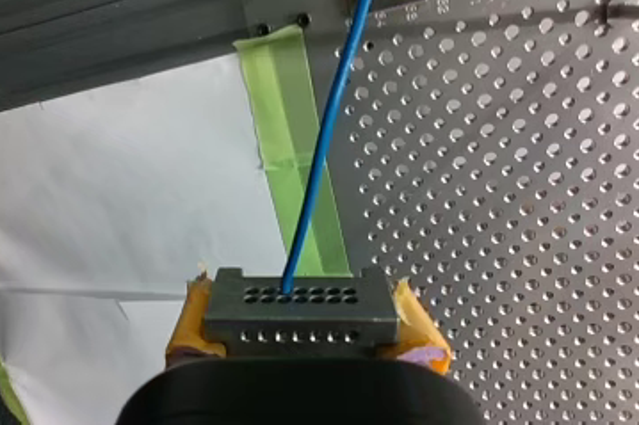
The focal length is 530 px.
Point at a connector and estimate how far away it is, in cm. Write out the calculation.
Pixel: (299, 310)
Edge pixels: (207, 312), (396, 312)
Size in pixels = 396 - 207 = 189 px
Real size ~ 4.0 cm
Depth = focal length * real size / size in pixels = 530 * 4.0 / 189 = 11.2 cm
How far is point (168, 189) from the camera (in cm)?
45.3
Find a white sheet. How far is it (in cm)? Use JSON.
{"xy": [107, 192], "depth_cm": 47.3}
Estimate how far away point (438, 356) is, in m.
0.114
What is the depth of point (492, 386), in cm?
43.9
